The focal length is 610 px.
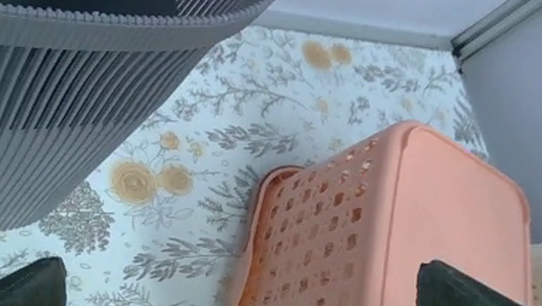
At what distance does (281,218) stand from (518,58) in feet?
1.689

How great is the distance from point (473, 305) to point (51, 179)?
288 millimetres

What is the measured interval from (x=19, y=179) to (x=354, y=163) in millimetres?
229

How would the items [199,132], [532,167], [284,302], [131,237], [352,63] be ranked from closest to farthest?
[284,302] → [131,237] → [199,132] → [352,63] → [532,167]

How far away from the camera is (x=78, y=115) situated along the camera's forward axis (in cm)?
26.9

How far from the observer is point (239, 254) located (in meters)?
0.544

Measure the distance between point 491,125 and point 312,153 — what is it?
0.371m

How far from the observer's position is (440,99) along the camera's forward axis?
811 mm

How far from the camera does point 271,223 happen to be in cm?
52.3

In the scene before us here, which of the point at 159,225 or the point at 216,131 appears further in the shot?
the point at 216,131

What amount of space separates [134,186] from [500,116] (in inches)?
22.83

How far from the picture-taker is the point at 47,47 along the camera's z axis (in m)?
0.198

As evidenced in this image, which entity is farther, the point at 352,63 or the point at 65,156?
the point at 352,63

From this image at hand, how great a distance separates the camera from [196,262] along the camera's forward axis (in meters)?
0.516

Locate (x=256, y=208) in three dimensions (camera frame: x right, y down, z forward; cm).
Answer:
(-1.4, 5.2, 55.5)

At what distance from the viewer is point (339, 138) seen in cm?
67.7

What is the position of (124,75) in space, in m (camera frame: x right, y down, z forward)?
(-0.058, -0.030, 0.239)

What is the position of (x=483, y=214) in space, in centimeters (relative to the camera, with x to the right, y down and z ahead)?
(15.0, 4.4, 43.4)

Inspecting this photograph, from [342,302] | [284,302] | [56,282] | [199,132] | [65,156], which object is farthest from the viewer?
[199,132]

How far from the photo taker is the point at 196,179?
0.552 meters

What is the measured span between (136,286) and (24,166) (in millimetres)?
198

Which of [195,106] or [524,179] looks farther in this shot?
[524,179]

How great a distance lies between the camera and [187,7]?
33.5 centimetres
